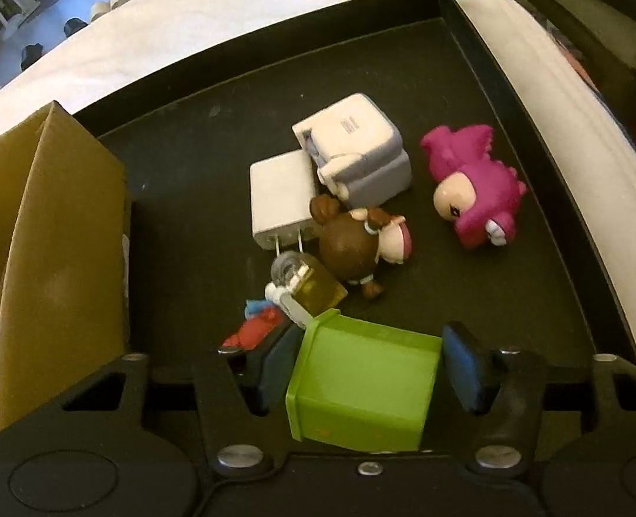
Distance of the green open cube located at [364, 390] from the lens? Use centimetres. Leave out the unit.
12.4
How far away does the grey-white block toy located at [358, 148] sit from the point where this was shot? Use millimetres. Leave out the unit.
194
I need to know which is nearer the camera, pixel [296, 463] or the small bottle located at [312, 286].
pixel [296, 463]
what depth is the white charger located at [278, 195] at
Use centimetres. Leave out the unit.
22.4
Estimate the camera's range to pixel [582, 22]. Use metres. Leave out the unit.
0.265
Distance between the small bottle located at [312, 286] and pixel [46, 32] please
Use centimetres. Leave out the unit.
250.0
